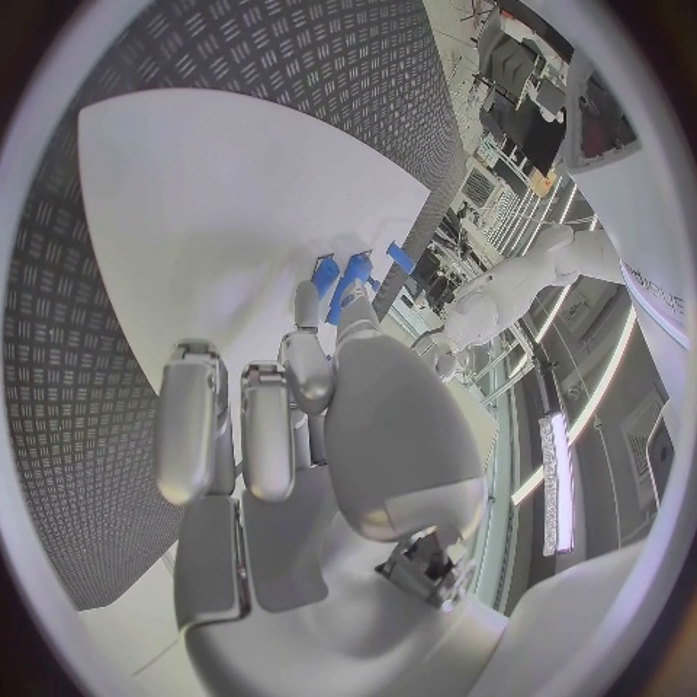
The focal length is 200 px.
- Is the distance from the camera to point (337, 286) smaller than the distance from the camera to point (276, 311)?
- No.
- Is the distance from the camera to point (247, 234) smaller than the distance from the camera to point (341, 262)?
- Yes.
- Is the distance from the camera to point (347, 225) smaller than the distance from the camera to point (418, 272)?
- Yes.
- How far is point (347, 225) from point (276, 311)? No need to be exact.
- Roughly 81 millimeters.
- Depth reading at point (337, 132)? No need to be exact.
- Roughly 83 millimeters.
